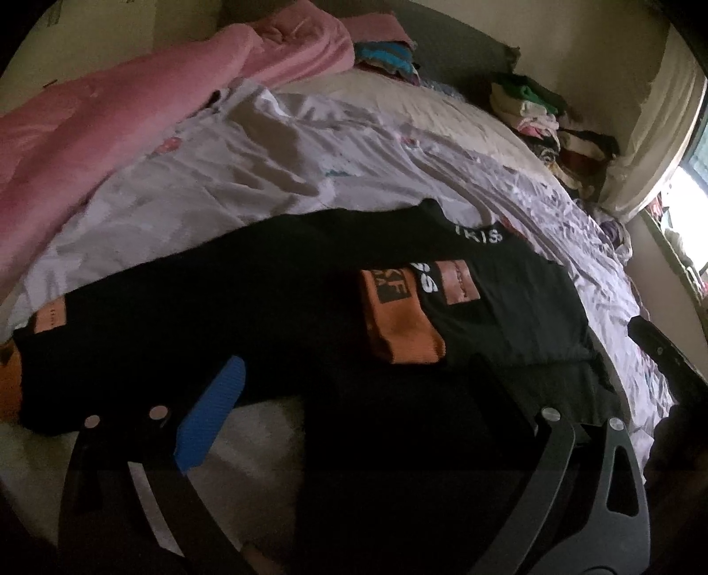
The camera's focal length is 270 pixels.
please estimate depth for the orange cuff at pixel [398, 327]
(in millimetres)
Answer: 208
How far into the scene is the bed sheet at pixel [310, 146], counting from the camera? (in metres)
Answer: 0.338
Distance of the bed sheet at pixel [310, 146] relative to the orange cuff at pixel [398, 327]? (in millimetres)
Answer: 273
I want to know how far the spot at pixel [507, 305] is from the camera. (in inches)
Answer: 10.2
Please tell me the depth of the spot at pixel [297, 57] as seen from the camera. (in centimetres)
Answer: 62.9
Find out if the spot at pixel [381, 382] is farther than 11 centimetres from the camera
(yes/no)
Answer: yes
